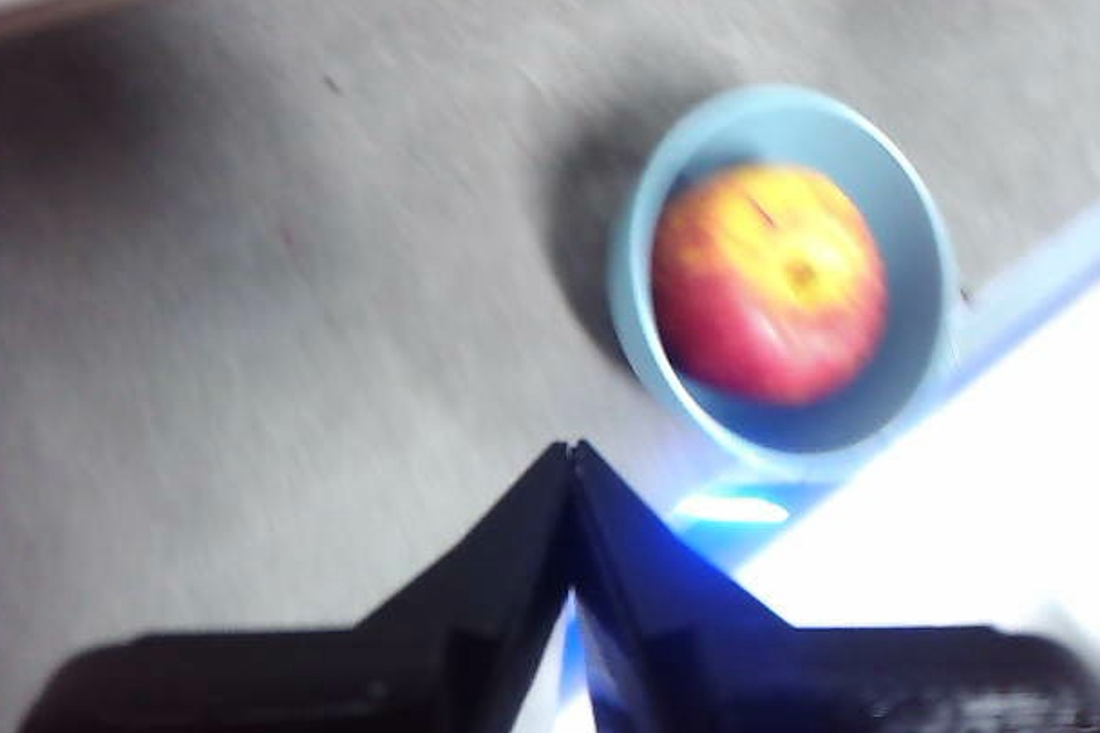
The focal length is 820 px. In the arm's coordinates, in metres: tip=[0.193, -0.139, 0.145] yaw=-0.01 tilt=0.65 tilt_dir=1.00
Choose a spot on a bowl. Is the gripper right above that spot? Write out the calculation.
Bowl: at (918, 212)
Where the gripper would land: (400, 477)
Gap right in the image ~ 0.165 m
Gap up in the image ~ 0.088 m
Image right, in the arm's axes = (cos(yaw), sin(yaw)) = (cos(-0.01), sin(-0.01)) = (1.000, -0.010)
Image up, in the arm's axes = (-sin(yaw), cos(yaw)) = (0.010, 1.000)
Move = gap right * image right + gap up * image up = 0.165 * (1.000, -0.010) + 0.088 * (0.010, 1.000) = (0.166, 0.086) m
New position = tip + move = (0.193, -0.139) + (0.166, 0.086) = (0.359, -0.053) m
Distance to move = sqrt(0.166**2 + 0.086**2) = 0.187 m
Lined up (within 0.02 m)? 0.187 >= 0.02, so no
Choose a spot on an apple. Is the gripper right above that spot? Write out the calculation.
Apple: at (771, 283)
Where the gripper would land: (400, 477)
Gap right in the image ~ 0.093 m
Gap up in the image ~ 0.055 m
Image right, in the arm's axes = (cos(yaw), sin(yaw)) = (cos(-0.01), sin(-0.01)) = (1.000, -0.010)
Image up, in the arm's axes = (-sin(yaw), cos(yaw)) = (0.010, 1.000)
Move = gap right * image right + gap up * image up = 0.093 * (1.000, -0.010) + 0.055 * (0.010, 1.000) = (0.094, 0.054) m
New position = tip + move = (0.193, -0.139) + (0.094, 0.054) = (0.287, -0.085) m
Distance to move = sqrt(0.094**2 + 0.054**2) = 0.108 m
Lined up (within 0.02 m)? 0.108 >= 0.02, so no
